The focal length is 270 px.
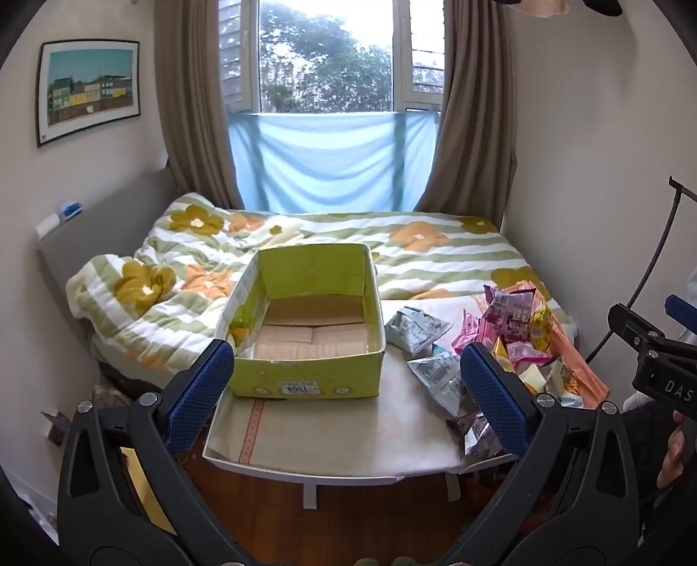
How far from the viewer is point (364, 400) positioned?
0.401 meters

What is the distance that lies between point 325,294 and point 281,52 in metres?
1.569

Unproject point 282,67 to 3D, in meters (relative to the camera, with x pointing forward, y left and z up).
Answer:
(1.296, 0.402, 1.243)

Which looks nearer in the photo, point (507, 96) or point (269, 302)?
point (269, 302)

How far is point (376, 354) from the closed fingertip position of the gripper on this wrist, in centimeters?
21.7

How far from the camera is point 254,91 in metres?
1.359

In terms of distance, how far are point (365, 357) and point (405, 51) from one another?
1.726 meters

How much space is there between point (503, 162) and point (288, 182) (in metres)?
1.365

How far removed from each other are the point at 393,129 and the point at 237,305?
1.475 meters

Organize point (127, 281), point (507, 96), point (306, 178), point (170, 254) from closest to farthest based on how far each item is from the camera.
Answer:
point (127, 281) → point (170, 254) → point (507, 96) → point (306, 178)

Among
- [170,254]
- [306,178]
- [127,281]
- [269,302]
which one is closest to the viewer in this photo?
[269,302]

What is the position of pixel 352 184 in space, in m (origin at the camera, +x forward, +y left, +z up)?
(1.691, -0.033, 0.536)

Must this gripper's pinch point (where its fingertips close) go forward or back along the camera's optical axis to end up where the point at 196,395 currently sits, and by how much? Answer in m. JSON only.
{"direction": "back", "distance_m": 0.055}

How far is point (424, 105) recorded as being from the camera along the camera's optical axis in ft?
4.624

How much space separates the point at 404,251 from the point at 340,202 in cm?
74.9

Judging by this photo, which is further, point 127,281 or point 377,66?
point 377,66

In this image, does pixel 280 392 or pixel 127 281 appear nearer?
pixel 280 392

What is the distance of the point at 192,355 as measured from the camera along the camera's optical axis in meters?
0.668

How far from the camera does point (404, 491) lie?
0.733 meters

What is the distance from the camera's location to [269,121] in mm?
1466

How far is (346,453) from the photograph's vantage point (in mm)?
322

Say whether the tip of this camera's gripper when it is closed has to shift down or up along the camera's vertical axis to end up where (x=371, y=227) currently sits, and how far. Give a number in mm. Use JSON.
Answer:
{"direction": "up", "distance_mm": 233}

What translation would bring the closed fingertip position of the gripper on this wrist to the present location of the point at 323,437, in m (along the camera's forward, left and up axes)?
(0.215, 0.037, -0.223)

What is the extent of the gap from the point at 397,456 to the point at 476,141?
155.8 cm

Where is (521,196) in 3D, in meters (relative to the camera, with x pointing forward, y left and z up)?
(1.246, -0.979, 0.398)

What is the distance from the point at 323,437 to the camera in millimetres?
345

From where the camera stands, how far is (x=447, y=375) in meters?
0.358
